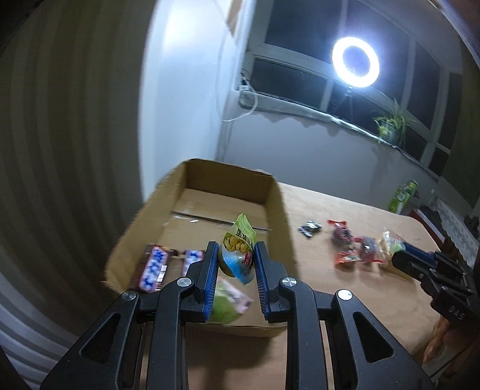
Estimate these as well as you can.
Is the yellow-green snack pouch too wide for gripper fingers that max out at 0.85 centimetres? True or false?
True
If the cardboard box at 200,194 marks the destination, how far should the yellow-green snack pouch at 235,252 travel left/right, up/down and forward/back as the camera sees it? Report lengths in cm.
6.6 centimetres to the left, 4.0 centimetres up, 23.6 centimetres forward
